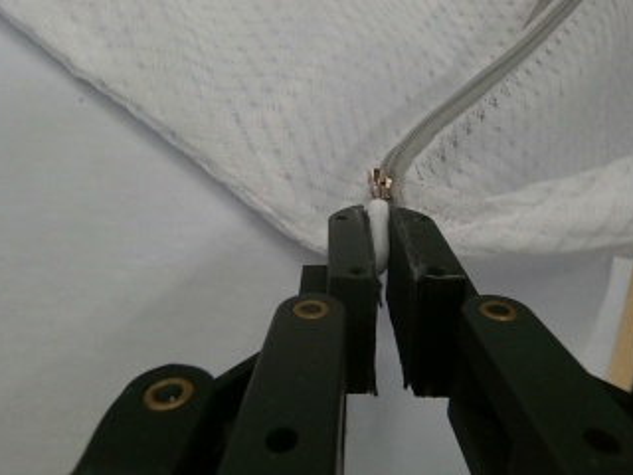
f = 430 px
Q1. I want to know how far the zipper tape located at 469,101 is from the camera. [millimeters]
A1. 165 mm

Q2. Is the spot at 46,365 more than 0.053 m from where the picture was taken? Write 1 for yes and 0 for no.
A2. 1

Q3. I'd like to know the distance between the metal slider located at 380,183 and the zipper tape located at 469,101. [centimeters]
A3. 6.3 cm

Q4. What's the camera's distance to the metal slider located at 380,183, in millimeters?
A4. 133 mm

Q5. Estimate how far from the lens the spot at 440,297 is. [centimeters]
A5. 7.4 cm

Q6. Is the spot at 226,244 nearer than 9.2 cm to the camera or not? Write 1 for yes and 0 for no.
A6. 0

